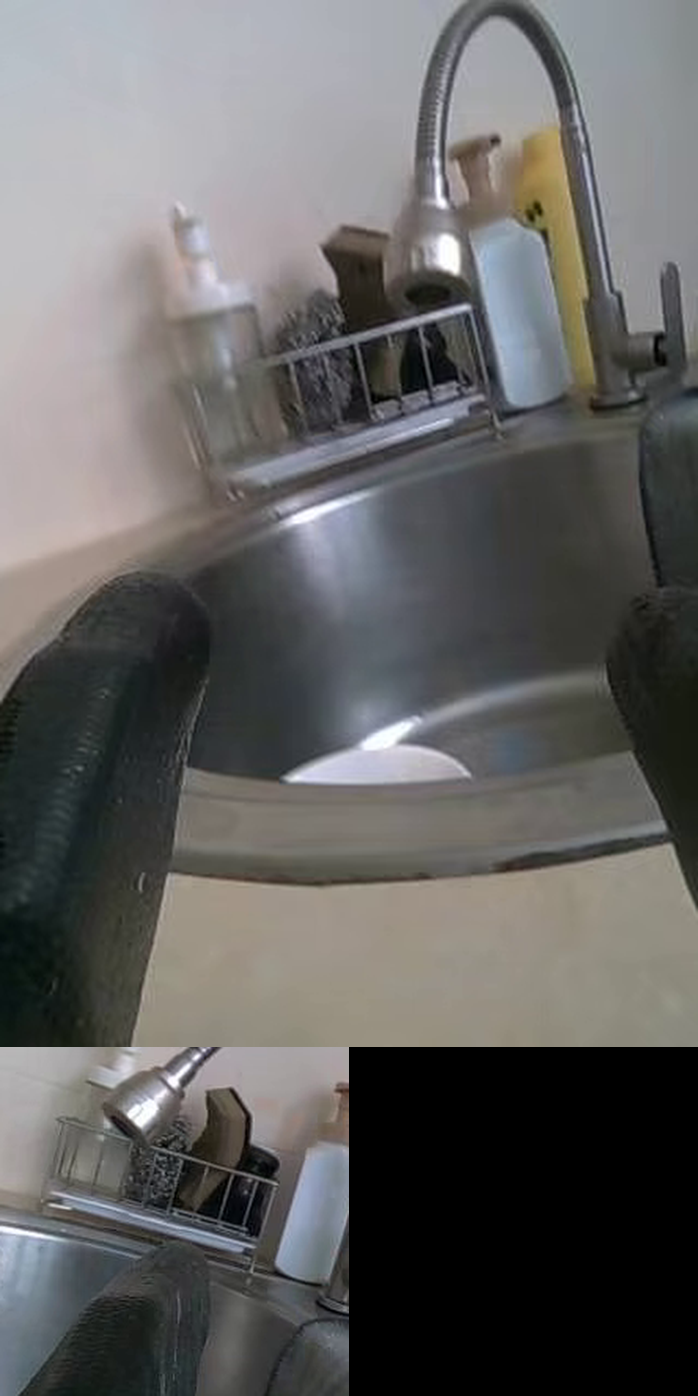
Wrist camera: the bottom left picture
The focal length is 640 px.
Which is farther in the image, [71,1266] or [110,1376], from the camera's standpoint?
[71,1266]

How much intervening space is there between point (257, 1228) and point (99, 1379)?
535mm

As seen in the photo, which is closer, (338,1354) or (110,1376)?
(110,1376)

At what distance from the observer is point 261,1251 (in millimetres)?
614

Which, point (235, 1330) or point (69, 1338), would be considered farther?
point (235, 1330)

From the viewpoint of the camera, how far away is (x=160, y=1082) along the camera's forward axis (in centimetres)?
39.6

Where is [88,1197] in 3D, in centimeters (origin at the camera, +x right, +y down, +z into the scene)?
(-7.4, -2.2, 58.6)

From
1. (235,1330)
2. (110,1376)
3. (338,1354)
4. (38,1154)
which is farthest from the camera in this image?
(38,1154)

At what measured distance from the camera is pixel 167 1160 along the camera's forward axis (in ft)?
1.92

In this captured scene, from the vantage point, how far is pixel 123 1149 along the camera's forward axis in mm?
602

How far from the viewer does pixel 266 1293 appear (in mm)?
547

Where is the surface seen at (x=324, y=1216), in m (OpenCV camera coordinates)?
(0.139, -0.005, 0.582)

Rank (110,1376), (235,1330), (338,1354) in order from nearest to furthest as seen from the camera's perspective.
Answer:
(110,1376) < (338,1354) < (235,1330)

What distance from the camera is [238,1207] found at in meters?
0.59

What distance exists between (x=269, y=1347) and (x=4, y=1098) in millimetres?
354

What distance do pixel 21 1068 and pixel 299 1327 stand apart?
366 mm

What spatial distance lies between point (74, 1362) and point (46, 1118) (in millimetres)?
603

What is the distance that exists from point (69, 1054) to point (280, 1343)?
1.128ft

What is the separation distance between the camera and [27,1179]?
2.165ft

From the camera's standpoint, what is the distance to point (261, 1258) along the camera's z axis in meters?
0.61

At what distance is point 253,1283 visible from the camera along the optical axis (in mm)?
562

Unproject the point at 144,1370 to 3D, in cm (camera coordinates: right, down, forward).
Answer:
(-0.3, 1.5, 6.6)

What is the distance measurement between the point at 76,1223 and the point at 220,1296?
0.475 feet
